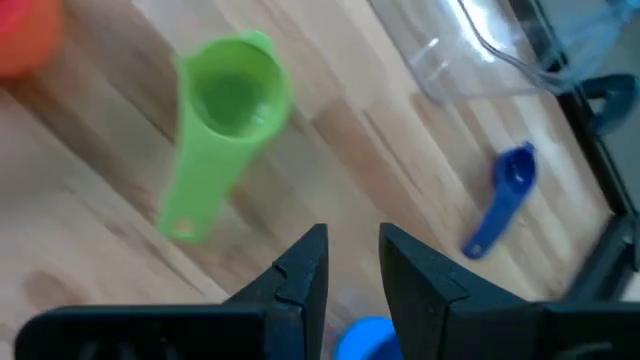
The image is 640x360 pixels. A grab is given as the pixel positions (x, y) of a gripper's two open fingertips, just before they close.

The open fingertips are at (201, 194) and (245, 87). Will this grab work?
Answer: No

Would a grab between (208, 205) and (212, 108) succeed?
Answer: No

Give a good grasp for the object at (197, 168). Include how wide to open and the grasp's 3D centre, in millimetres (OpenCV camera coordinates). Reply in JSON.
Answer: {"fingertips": [[159, 129], [280, 148]], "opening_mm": 80, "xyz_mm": [-70, -28, 223]}

